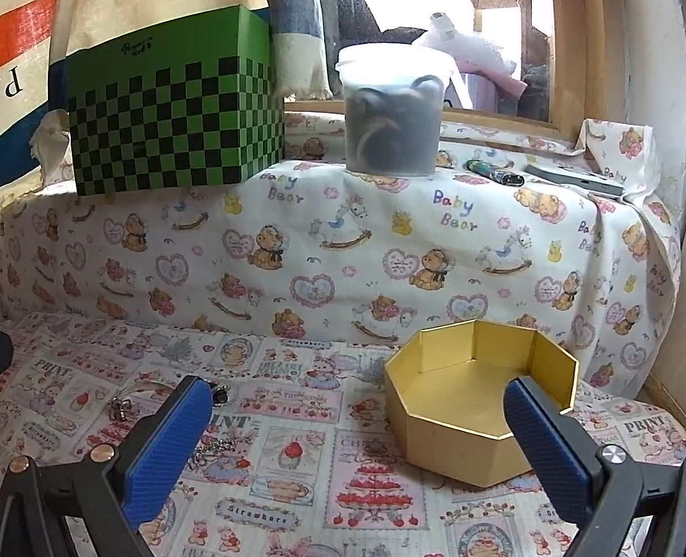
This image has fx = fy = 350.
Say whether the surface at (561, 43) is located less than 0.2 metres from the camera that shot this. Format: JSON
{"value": false}
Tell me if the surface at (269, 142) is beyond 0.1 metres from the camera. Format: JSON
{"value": true}
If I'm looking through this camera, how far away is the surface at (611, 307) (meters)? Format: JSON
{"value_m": 0.266}
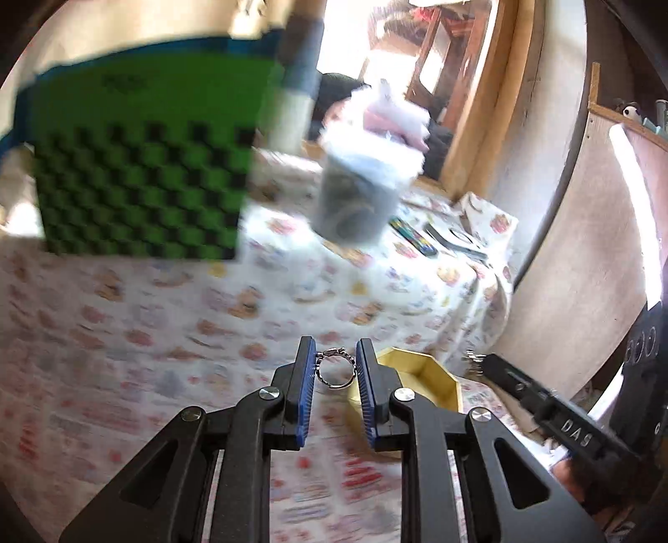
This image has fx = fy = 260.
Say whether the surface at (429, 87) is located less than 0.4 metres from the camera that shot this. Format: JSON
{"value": false}
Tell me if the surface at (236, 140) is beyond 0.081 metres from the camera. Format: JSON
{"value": true}
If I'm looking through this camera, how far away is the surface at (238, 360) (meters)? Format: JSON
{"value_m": 0.259}
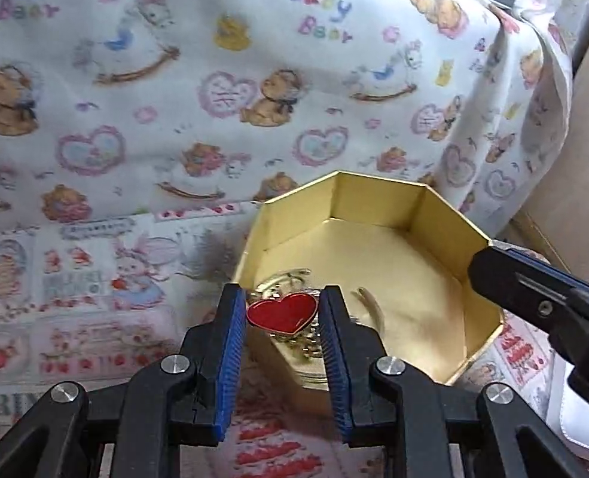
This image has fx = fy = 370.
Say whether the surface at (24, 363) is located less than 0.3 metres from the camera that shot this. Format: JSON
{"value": true}
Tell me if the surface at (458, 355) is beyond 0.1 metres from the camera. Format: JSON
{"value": true}
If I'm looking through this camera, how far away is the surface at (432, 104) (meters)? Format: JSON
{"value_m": 0.209}
